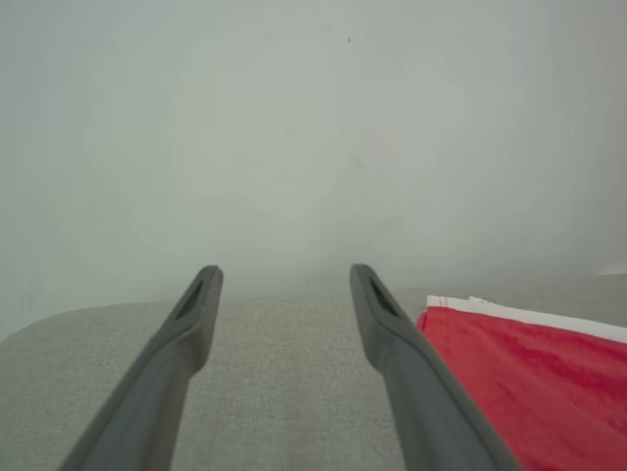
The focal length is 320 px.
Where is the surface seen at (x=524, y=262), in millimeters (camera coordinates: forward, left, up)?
(645, -392, -51)

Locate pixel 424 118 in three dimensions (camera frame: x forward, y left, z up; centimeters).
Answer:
(49.4, -16.2, 17.3)

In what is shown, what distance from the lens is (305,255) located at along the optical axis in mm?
572

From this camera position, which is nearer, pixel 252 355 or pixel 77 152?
pixel 252 355

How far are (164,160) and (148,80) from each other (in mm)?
112

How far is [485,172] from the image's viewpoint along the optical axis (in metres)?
0.548

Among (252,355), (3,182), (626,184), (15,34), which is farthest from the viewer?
(626,184)

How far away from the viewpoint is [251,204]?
20.30 inches

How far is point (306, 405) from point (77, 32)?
0.516 meters

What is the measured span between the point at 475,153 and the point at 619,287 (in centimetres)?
25.6

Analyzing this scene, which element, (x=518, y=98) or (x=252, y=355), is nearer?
(x=252, y=355)

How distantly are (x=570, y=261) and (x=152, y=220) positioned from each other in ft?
2.526

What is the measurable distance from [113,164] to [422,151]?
476mm

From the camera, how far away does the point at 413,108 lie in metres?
0.486

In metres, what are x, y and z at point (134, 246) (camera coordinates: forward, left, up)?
(0.521, 0.305, -0.019)

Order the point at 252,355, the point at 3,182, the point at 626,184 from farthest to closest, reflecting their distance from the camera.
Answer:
the point at 626,184 → the point at 3,182 → the point at 252,355

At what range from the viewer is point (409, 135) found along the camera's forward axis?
1.647 ft

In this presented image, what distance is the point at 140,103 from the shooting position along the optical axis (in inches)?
16.85

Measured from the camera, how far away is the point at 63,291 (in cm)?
54.0

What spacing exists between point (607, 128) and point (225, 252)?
652mm

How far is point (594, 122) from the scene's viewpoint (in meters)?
0.535

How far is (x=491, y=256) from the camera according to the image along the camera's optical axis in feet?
2.058

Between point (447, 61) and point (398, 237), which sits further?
point (398, 237)
